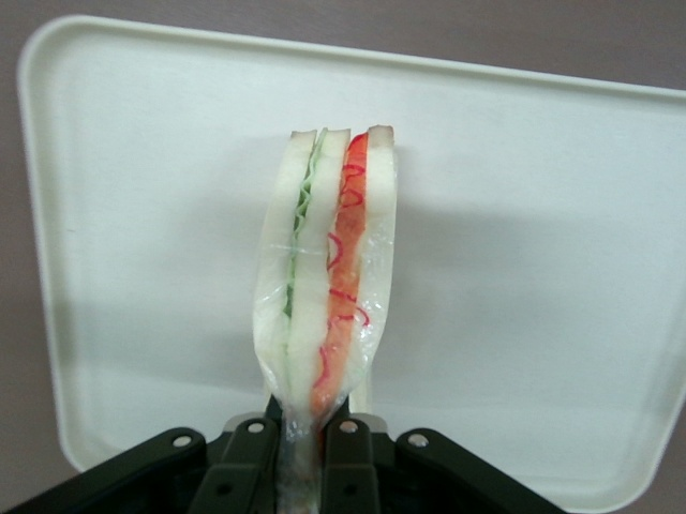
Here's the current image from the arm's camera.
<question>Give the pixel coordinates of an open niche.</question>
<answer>I can't spot any open niche.</answer>
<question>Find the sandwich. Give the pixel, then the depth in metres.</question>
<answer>(327, 278), 0.137 metres</answer>
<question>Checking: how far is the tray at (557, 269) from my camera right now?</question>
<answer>0.237 metres</answer>
